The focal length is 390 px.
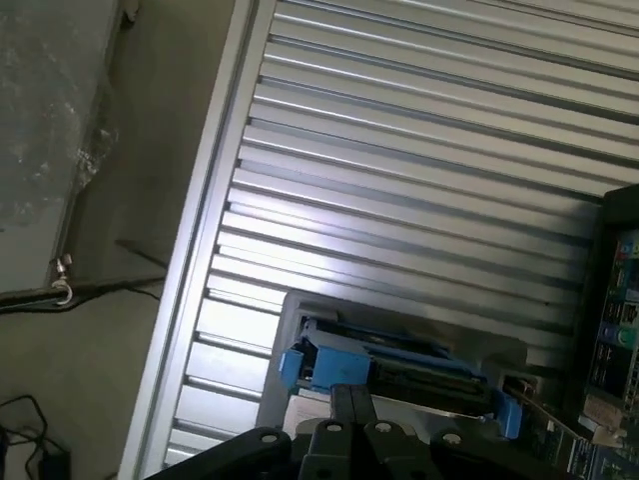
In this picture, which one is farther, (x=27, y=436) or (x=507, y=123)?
(x=27, y=436)

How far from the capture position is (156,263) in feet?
3.866

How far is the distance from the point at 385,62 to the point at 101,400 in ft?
4.095

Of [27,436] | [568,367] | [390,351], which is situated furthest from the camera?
[27,436]

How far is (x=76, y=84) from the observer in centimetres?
104.7

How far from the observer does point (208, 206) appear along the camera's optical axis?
1.190 feet

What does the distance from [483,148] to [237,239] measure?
0.770 feet

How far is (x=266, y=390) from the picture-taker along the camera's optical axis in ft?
1.105

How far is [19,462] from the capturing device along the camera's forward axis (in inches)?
45.17

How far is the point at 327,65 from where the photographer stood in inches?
14.10

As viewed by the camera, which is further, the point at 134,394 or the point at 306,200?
the point at 134,394

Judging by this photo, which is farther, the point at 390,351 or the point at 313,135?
the point at 313,135

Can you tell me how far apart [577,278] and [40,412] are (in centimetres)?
142.9

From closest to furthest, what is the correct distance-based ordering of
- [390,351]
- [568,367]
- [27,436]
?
[390,351]
[568,367]
[27,436]

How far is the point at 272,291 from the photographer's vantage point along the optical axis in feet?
1.143

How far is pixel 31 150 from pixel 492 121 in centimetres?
113.3

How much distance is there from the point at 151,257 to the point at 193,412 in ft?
3.032

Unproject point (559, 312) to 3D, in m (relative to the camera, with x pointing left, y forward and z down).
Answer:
(-0.212, 0.342, 0.060)

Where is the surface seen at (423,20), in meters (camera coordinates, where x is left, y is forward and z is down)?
(-0.096, 0.357, -0.206)

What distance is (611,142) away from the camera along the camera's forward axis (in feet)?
1.137

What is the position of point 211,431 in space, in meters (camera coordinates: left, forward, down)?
(0.095, 0.345, 0.165)

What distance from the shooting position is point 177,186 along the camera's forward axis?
1186 mm

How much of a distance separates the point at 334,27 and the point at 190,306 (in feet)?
0.940
